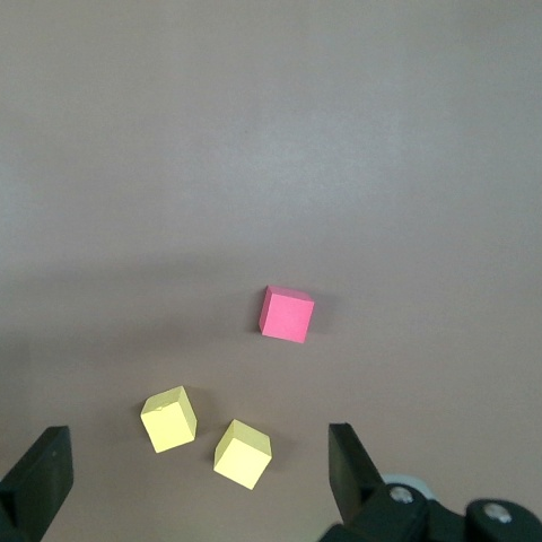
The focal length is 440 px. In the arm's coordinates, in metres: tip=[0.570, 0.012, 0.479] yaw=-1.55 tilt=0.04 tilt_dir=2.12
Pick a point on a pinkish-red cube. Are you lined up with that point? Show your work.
Pinkish-red cube: pixel (286, 315)
Where the gripper would land: (229, 269)
Gap right in the picture ≈ 0.077 m
Gap up in the picture ≈ -0.056 m
Picture right, in the arm's axes = (cos(yaw), sin(yaw)) = (cos(-1.55), sin(-1.55)) = (0.021, -1.000)
Picture up, in the arm's axes = (-sin(yaw), cos(yaw)) = (1.000, 0.021)
Move = gap right * picture right + gap up * picture up = 0.077 * (0.021, -1.000) + (-0.056) * (1.000, 0.021) = (-0.054, -0.078) m
Target = tip + move = (0.570, 0.012) + (-0.054, -0.078) = (0.516, -0.066) m
Length of the move = sqrt((-0.054)^2 + (-0.078)^2) = 0.095 m
Lined up (within 0.02 m)? 0.095 >= 0.02, so no
